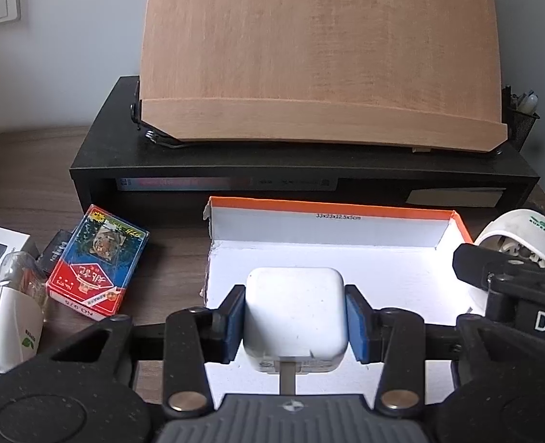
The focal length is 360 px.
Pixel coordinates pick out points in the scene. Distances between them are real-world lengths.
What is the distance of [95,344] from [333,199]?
322 millimetres

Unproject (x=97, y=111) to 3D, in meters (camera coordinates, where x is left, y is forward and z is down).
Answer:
(0.249, 0.447, -0.152)

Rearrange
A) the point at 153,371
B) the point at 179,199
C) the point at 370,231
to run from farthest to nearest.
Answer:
the point at 179,199, the point at 370,231, the point at 153,371

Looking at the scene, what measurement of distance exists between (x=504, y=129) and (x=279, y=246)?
0.28 meters

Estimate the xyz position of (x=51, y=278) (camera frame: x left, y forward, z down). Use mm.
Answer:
(166, 231, 43)

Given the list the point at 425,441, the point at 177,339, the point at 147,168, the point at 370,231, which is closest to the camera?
the point at 425,441

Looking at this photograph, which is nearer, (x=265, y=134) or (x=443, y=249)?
(x=265, y=134)

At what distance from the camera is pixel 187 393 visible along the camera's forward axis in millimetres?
65

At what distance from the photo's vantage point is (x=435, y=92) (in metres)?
0.33

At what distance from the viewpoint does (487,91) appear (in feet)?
1.11

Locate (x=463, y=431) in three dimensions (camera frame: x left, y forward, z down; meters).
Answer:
(-0.031, 0.047, 0.036)

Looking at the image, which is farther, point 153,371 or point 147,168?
point 147,168

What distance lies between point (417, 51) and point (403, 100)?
0.188 ft

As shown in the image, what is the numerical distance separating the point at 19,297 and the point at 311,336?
0.689ft

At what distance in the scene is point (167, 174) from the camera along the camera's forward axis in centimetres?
27.8

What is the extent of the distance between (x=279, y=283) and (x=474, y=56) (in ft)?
1.18

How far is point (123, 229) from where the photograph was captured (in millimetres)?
289

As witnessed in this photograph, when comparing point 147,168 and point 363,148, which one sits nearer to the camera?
point 147,168

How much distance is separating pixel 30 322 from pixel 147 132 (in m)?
0.18

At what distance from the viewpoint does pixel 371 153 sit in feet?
1.03

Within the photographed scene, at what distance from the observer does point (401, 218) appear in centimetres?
31.3

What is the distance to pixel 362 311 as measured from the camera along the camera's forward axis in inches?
4.36

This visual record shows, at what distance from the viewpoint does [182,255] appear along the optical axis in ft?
1.01
